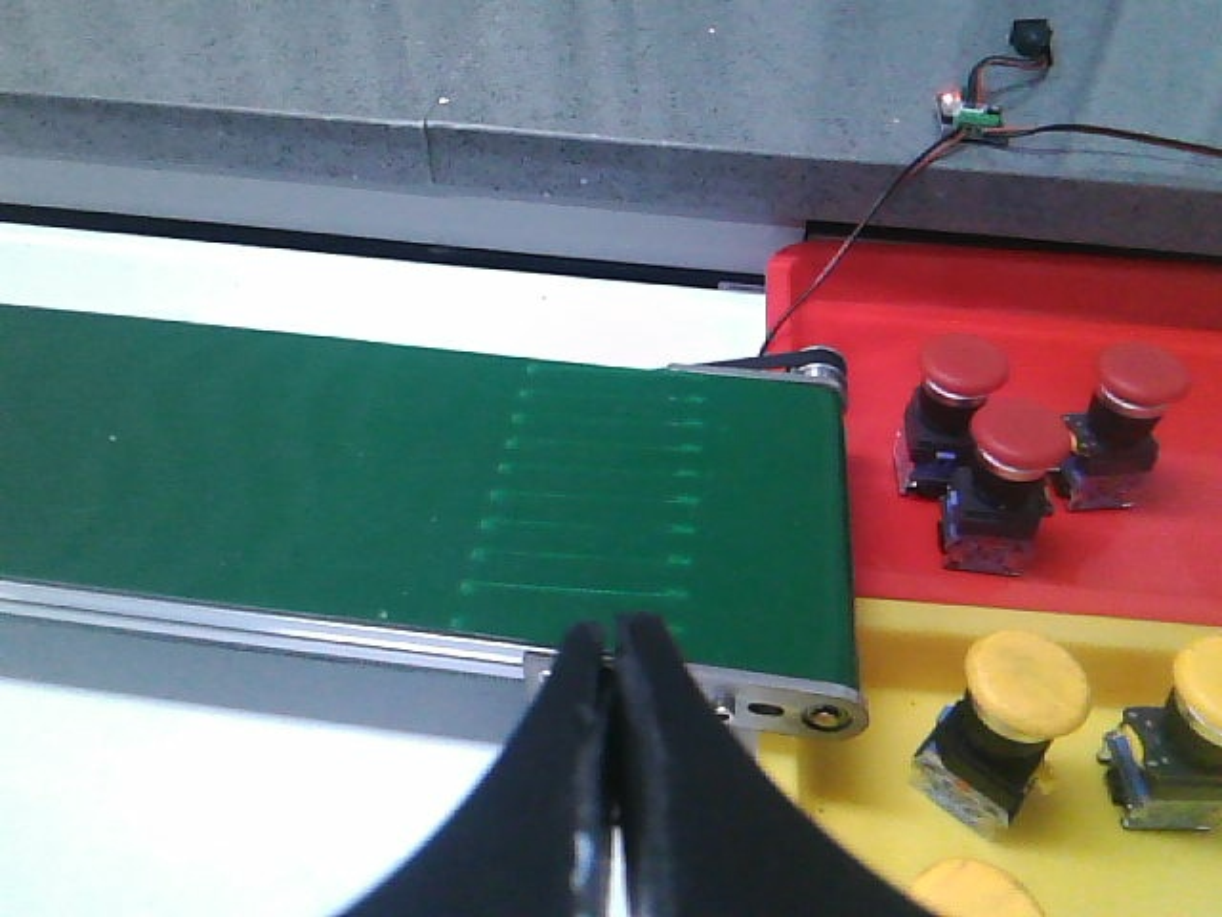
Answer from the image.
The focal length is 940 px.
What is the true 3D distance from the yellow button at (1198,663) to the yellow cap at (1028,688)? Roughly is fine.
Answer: The distance of the yellow button at (1198,663) from the yellow cap at (1028,688) is about 2 inches.
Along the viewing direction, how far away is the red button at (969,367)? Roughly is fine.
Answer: The camera sees the red button at (969,367) at a depth of 16 inches.
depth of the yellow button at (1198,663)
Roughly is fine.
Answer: In this image, the depth of the yellow button at (1198,663) is roughly 12 inches.
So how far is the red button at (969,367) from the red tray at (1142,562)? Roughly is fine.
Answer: A straight line from the red button at (969,367) to the red tray at (1142,562) would be 5 inches long.
